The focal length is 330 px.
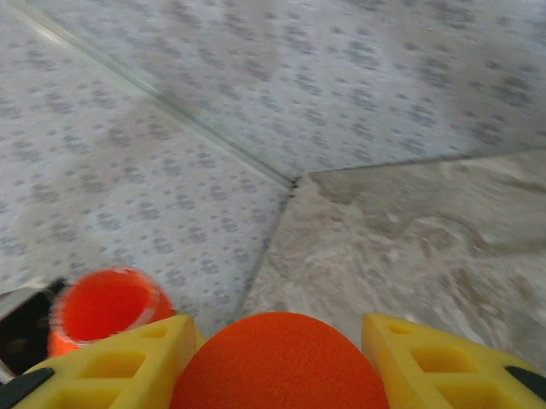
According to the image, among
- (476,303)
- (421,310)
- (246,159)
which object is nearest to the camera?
(476,303)

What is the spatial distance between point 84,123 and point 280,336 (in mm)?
770

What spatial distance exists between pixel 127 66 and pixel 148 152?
0.614 feet

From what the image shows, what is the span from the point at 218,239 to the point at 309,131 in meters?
0.373

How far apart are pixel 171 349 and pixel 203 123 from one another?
0.786 m

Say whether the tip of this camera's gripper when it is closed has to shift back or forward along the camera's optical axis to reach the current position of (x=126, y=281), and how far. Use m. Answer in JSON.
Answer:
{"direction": "forward", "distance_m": 0.061}

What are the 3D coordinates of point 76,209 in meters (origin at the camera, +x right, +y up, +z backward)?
(-0.416, -0.009, -0.696)

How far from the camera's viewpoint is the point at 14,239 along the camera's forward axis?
2.110ft

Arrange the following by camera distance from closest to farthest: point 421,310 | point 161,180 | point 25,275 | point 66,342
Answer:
point 66,342 < point 421,310 < point 25,275 < point 161,180

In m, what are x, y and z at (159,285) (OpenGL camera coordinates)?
(-0.268, -0.190, -0.780)

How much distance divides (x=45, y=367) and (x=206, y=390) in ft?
0.106

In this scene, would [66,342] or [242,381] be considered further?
[66,342]

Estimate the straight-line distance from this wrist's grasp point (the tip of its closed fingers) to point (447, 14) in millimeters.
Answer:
356

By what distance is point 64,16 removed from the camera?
0.628 meters

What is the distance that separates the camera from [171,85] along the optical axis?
70.9 cm

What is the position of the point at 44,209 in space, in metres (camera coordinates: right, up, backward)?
(-0.464, -0.009, -0.668)

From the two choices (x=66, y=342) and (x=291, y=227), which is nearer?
(x=66, y=342)

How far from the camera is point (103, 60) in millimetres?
705

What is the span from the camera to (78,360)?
67 mm

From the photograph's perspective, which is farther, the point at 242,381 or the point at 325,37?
the point at 325,37

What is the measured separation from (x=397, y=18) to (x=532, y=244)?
0.291 meters

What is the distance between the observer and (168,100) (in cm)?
77.0

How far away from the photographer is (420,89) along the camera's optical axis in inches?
16.70

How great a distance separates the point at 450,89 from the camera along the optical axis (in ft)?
1.322

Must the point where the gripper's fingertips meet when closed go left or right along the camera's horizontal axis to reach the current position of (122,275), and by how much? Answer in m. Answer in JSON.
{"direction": "left", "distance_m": 0.072}

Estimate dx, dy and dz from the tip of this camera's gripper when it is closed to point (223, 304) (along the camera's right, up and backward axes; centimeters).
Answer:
(-13.3, -22.2, -76.4)

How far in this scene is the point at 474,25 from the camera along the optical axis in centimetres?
31.7
